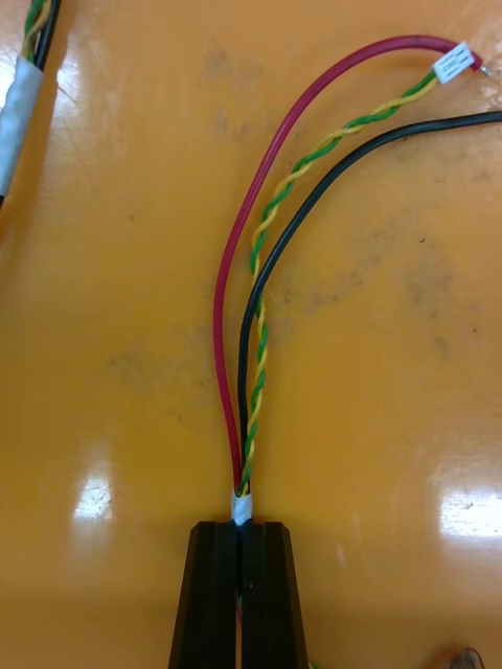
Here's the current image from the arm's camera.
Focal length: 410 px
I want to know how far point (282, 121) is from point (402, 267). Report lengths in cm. roughly 3.7 centimetres
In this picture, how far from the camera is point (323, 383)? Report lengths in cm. roughly 9.0 centimetres
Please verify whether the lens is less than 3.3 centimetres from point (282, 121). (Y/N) N
